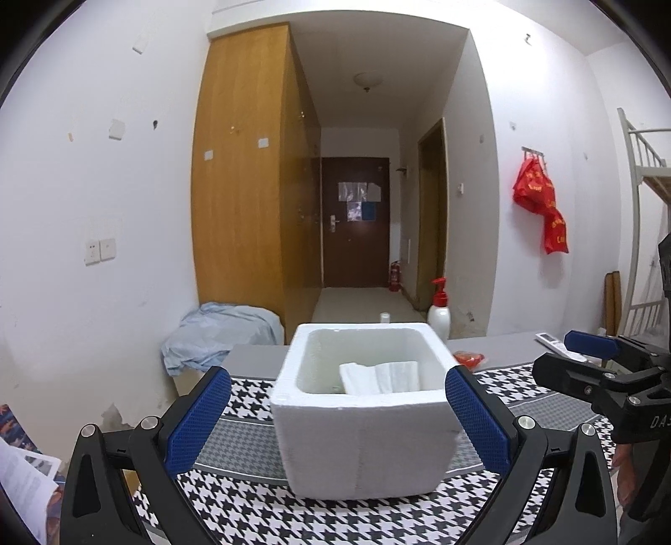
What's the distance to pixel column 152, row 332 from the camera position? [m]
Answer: 1.0 m
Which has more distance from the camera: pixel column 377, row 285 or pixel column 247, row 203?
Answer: pixel column 377, row 285
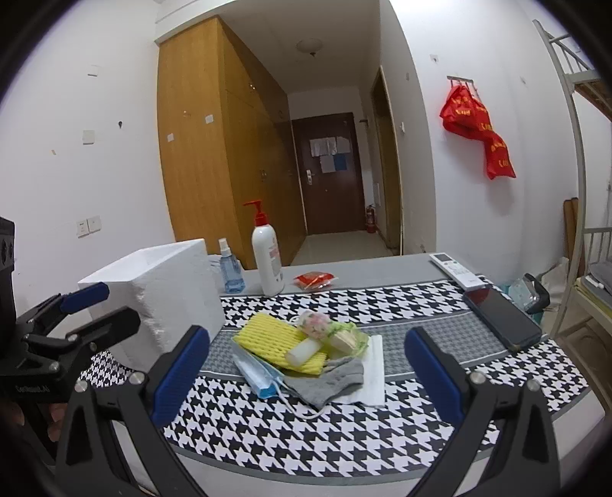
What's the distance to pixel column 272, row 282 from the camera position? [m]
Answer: 0.5 m
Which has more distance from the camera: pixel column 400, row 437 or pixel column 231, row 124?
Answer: pixel column 231, row 124
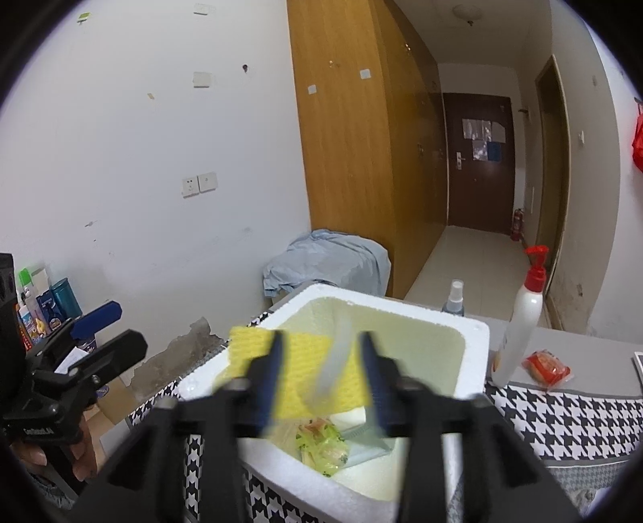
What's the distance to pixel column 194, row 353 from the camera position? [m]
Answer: 1.1 m
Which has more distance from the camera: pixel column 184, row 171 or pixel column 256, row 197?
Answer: pixel column 256, row 197
